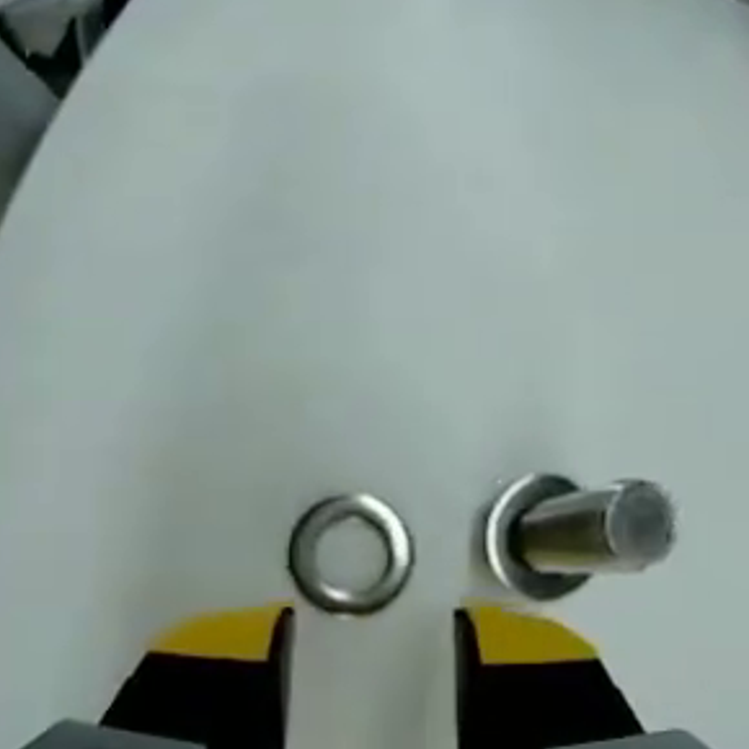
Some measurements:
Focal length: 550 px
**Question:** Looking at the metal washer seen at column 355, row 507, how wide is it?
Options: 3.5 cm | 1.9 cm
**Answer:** 3.5 cm

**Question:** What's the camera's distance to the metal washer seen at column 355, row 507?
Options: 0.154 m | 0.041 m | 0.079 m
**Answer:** 0.154 m

